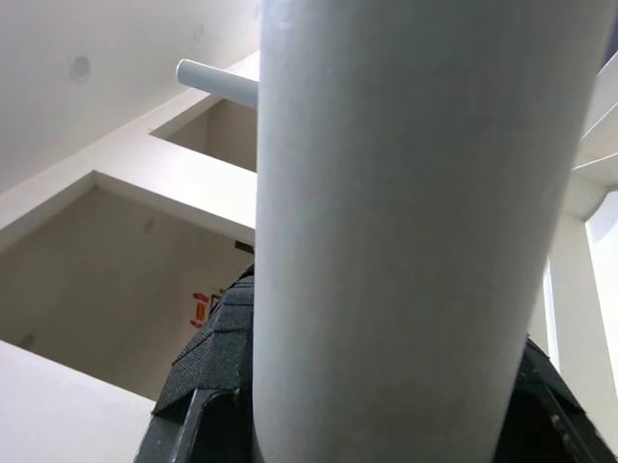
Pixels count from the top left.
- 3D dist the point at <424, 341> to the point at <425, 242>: 0.014 metres
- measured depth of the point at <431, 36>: 0.046 metres
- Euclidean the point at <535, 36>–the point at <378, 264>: 0.034 metres
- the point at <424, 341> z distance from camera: 0.054 metres
